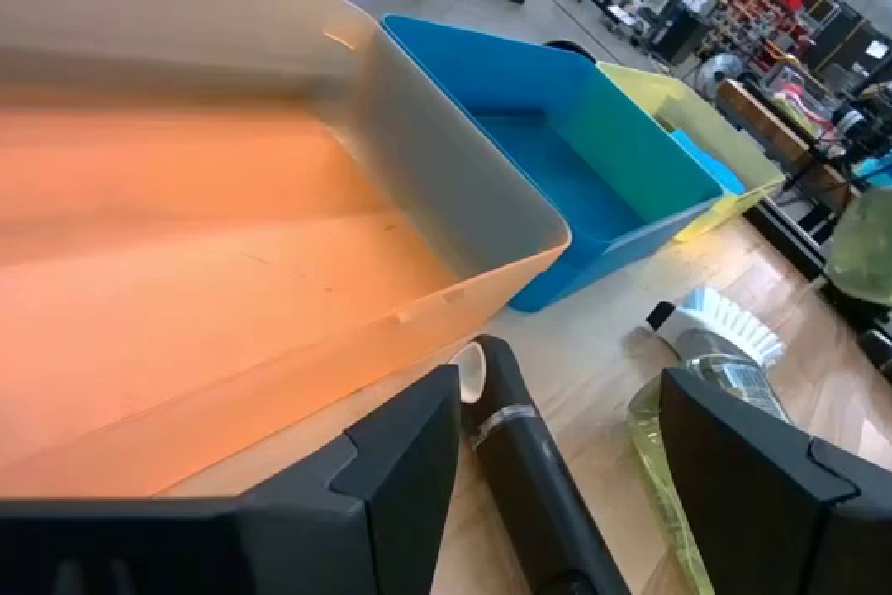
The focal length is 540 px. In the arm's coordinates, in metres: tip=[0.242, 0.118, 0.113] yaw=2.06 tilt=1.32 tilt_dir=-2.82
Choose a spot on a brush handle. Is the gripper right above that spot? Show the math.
Brush handle: at (526, 481)
Where the gripper would land: below the image
Gap right in the image ≈ 0.043 m
Gap up in the image ≈ 0.044 m
Image right, in the arm's axes = (cos(yaw), sin(yaw)) = (cos(2.06), sin(2.06)) = (-0.470, 0.883)
Image up, in the arm's axes = (-sin(yaw), cos(yaw)) = (-0.883, -0.470)
Move = gap right · image right + gap up · image up = 0.043 · (-0.470, 0.883) + 0.044 · (-0.883, -0.470) = (-0.059, 0.017) m
New position = tip + move = (0.242, 0.118) + (-0.059, 0.017) = (0.183, 0.135) m
Distance to move = √((-0.059)² + 0.017²) = 0.061 m
Lined up (within 0.02 m)? 0.061 ≥ 0.02, so no
